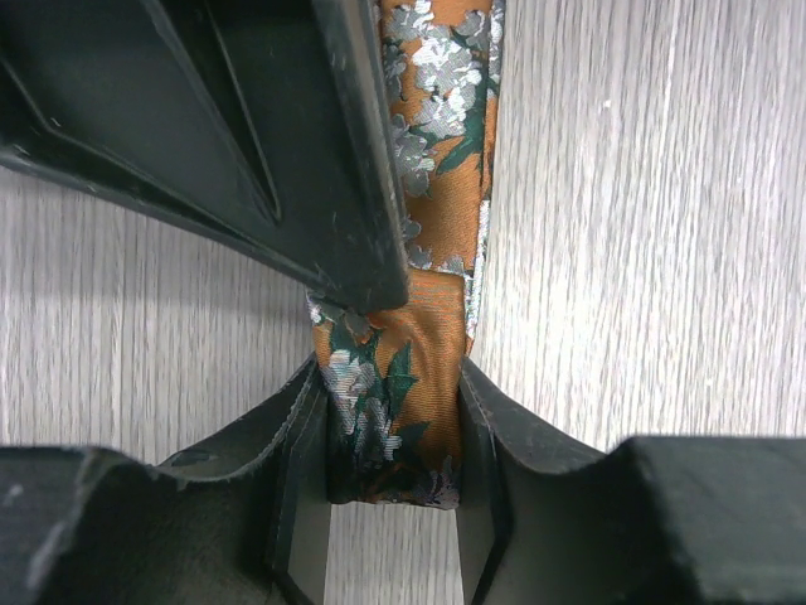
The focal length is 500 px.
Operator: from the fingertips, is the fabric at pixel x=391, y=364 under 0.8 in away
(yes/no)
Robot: No
